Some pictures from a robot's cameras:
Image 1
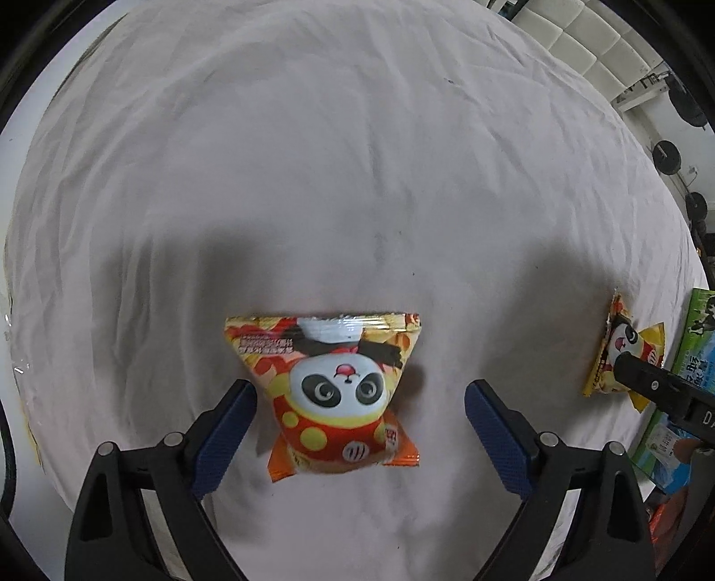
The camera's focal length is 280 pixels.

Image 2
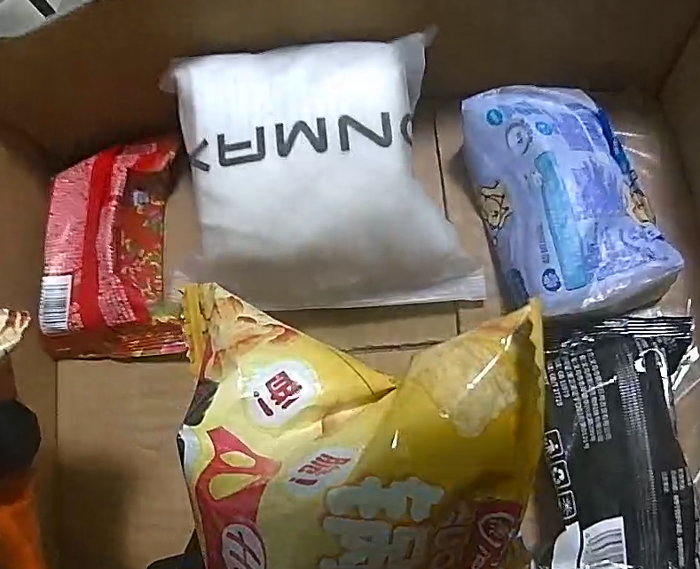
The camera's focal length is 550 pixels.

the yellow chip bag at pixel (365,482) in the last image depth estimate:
7.2 centimetres
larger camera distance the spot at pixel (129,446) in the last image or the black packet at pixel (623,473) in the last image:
The spot at pixel (129,446) in the last image
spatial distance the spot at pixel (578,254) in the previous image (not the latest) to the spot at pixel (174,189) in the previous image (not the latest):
24.4 centimetres
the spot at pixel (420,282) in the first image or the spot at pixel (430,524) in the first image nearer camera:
The spot at pixel (420,282) in the first image
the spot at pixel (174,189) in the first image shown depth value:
11.5 centimetres
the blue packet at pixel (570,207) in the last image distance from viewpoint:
18.4 centimetres
